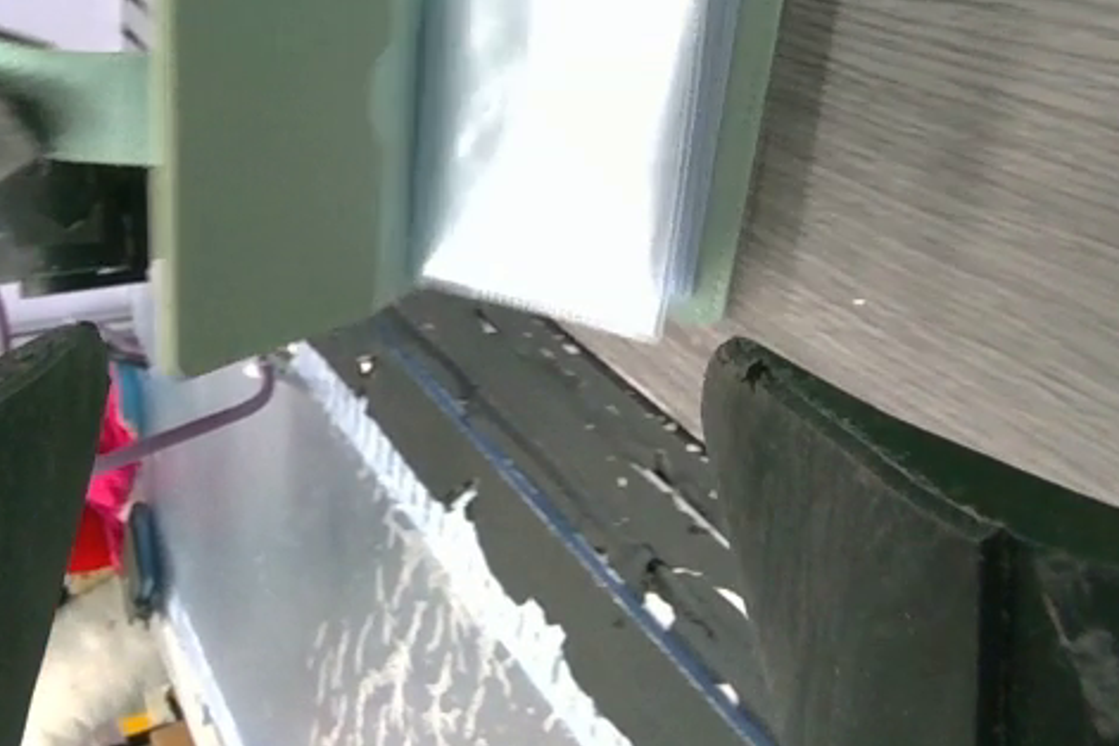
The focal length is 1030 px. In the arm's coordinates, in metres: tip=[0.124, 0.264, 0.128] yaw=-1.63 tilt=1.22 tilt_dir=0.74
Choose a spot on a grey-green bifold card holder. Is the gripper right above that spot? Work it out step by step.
Grey-green bifold card holder: at (464, 46)
Spot straight below the gripper: (932, 281)
Gap right in the image ~ -0.067 m
Gap up in the image ~ 0.047 m
Image right, in the arm's axes = (cos(yaw), sin(yaw)) = (cos(-1.63), sin(-1.63)) = (-0.059, -0.998)
Image up, in the arm's axes = (-sin(yaw), cos(yaw)) = (0.998, -0.059)
Move = gap right * image right + gap up * image up = -0.067 * (-0.059, -0.998) + 0.047 * (0.998, -0.059) = (0.051, 0.064) m
Target = tip + move = (0.124, 0.264) + (0.051, 0.064) = (0.175, 0.328) m
Distance to move = sqrt(0.051**2 + 0.064**2) = 0.082 m
Lined up (within 0.02 m)? 0.082 >= 0.02, so no
